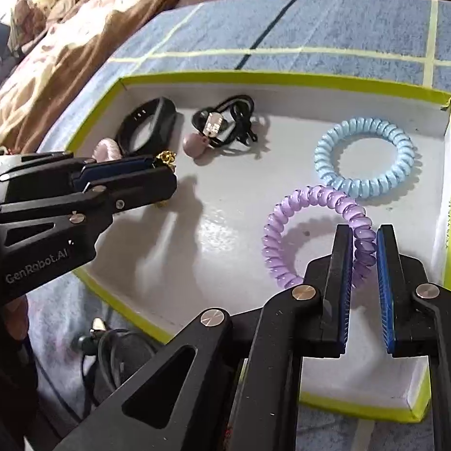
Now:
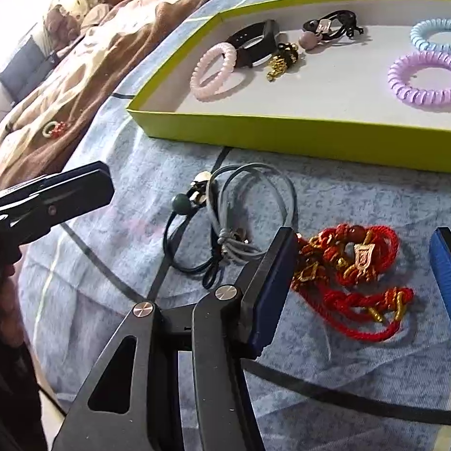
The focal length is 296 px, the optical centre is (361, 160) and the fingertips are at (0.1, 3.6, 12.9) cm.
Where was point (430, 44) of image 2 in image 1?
[337, 177]
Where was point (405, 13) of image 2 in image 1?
[320, 105]
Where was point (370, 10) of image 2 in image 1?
[276, 99]
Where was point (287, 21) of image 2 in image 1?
[185, 99]
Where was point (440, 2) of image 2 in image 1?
[367, 96]
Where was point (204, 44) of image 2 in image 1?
[108, 114]
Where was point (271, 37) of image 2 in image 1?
[157, 134]
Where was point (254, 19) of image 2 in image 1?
[153, 93]
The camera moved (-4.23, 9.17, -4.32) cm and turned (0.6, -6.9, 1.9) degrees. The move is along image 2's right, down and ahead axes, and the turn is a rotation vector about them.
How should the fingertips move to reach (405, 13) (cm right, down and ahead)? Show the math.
In image 1: (320, 105)
Lens distortion: too large to triangulate
Depth by eye ≈ 22.1 cm
Right of the camera ≈ 3.6 cm
Down from the camera ≈ -12.2 cm
Offset = (right, down, depth) − fingertips = (3.6, -12.2, 22.1) − (0.1, 3.6, 12.9) = (3.5, -15.8, 9.2) cm
Is that point where the fingertips would close? no
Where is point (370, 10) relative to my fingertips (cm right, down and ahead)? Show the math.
In image 1: (276, 99)
Lens distortion: too large to triangulate
Depth by eye ≈ 22.8 cm
Right of the camera ≈ 0.8 cm
Down from the camera ≈ -12.7 cm
Offset = (right, down, depth) − fingertips = (0.8, -12.7, 22.8) − (0.1, 3.6, 12.9) = (0.7, -16.3, 9.9) cm
Is that point where the fingertips would close? no
